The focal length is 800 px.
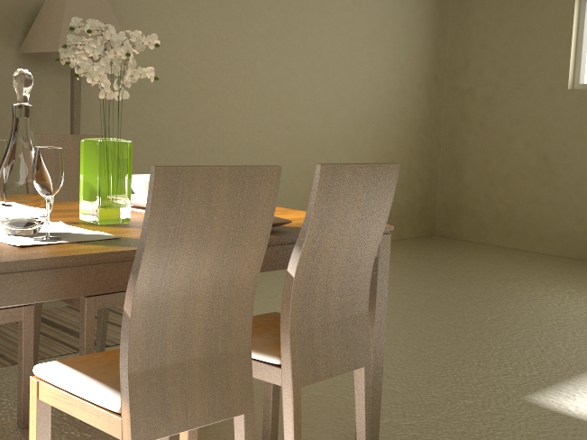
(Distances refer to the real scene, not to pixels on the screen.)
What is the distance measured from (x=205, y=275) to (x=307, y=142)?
16.4 feet

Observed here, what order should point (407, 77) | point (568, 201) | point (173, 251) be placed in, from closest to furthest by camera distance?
point (173, 251), point (568, 201), point (407, 77)

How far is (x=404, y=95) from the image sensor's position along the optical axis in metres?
7.63

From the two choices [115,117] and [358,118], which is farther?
[358,118]

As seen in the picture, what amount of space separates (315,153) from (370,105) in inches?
32.2

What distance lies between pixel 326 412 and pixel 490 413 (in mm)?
663

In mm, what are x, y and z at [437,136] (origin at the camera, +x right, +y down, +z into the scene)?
(1473, -852, 8081)

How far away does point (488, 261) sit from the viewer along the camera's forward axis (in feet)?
22.3

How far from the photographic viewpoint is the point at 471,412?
3.18 meters

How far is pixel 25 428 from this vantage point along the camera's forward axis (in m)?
2.89

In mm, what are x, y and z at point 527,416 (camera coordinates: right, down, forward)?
(938, 785, 3156)

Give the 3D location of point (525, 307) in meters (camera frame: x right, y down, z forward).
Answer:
(1.50, 0.57, 5.11)

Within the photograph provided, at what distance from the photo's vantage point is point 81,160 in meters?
2.44

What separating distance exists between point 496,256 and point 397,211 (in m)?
1.13

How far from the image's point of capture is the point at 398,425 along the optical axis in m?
3.02

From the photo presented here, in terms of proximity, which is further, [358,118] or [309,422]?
[358,118]

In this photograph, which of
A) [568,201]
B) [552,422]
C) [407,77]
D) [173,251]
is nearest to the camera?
[173,251]

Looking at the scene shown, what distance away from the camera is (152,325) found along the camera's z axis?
1.83 m

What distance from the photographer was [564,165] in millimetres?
7149

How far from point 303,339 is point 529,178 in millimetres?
5666

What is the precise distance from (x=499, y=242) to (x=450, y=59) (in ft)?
6.29

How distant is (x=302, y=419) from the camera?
10.00 ft

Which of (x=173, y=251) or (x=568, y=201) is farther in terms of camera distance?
(x=568, y=201)
